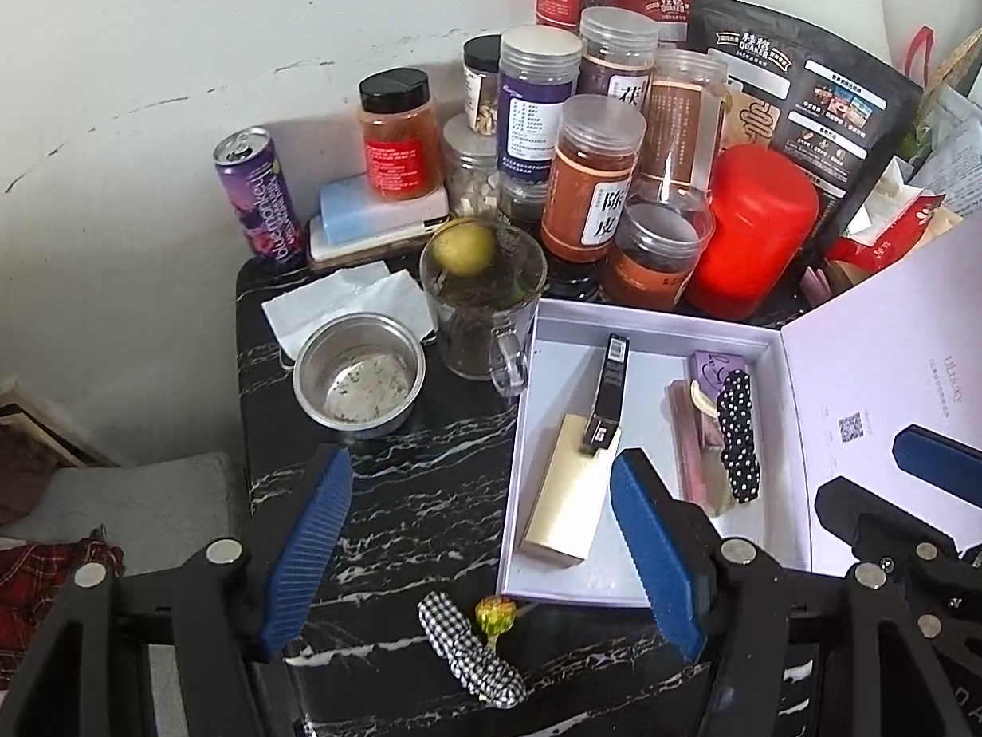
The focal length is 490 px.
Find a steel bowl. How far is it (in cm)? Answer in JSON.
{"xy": [360, 366], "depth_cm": 40.6}
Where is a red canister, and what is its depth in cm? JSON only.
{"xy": [763, 204], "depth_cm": 33.0}
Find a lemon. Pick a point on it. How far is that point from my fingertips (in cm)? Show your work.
Where the fingertips would meet: pixel (475, 452), depth ≈ 13.1 cm
Lemon: pixel (462, 248), depth ≈ 42.3 cm
Ahead = object depth − fingertip depth = 42.3 − 13.1 = 29.2 cm
Right of the fingertips ≈ -1.2 cm
Down from the fingertips ≈ -10.1 cm
Total distance = √(ahead² + right² + down²) = √(29.2² + (-1.2)² + (-10.1)²) = 30.9 cm
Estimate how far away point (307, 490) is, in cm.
9.5
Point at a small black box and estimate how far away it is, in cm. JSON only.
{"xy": [604, 424], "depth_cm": 30.4}
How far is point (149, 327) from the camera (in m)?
0.516
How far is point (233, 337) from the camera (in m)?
0.579
